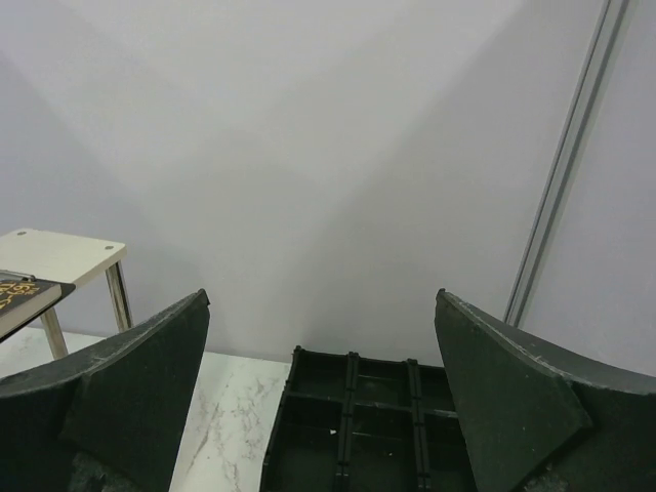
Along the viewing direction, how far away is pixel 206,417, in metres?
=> 0.757 m.
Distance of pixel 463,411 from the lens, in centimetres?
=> 12.0 cm or so.
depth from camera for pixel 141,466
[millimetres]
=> About 95 mm from the camera.
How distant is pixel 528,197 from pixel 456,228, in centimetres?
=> Roughly 13.1 cm in a straight line.
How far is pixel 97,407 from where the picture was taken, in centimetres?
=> 7.7 cm.
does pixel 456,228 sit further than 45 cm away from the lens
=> Yes.
